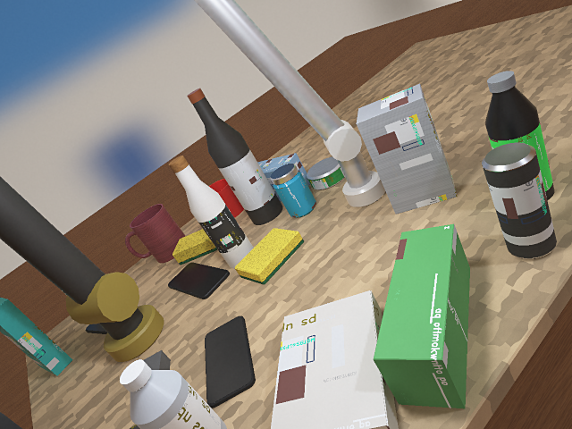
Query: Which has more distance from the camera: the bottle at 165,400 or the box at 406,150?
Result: the box
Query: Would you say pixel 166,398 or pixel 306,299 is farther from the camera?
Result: pixel 306,299
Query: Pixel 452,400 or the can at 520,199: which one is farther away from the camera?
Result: the can at 520,199
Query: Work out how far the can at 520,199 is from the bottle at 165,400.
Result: approximately 433 millimetres
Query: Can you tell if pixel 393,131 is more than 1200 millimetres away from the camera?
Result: no
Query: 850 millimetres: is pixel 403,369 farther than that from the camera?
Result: no
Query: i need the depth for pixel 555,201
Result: approximately 557 millimetres
